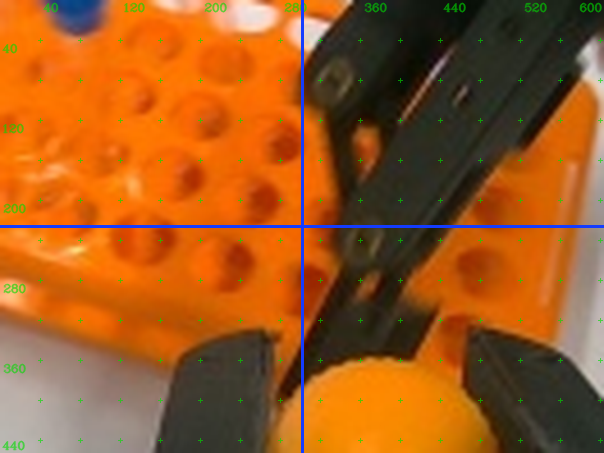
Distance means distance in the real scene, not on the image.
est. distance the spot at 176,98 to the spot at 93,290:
65 mm
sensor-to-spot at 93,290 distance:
259 mm
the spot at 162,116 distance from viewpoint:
288 mm
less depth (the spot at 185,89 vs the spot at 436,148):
the spot at 436,148
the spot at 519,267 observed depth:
271 mm
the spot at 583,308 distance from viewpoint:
324 mm
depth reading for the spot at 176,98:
292 mm
